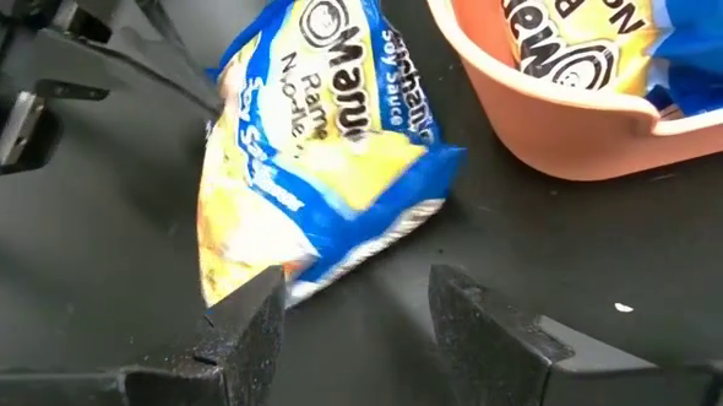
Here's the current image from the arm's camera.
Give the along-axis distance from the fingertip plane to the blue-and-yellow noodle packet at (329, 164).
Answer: ~4.8 cm
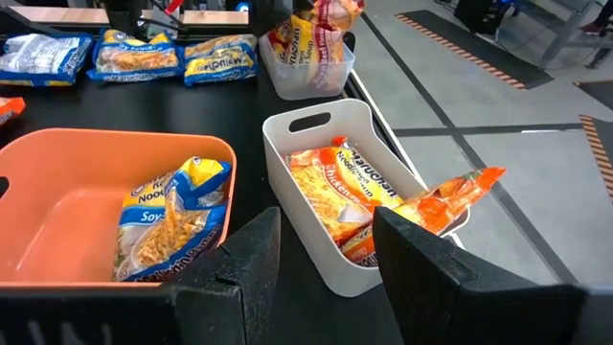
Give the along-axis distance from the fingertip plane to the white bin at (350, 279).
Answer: ~11.1 cm
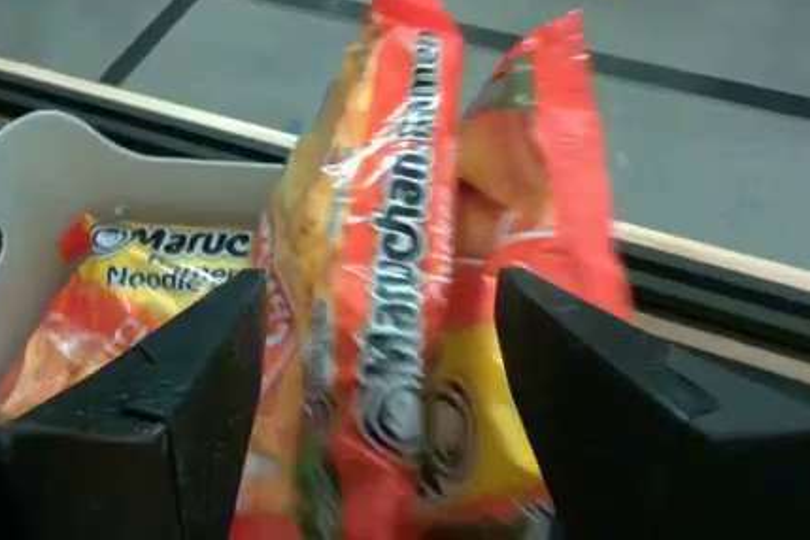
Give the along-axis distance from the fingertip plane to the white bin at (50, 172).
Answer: ~13.2 cm
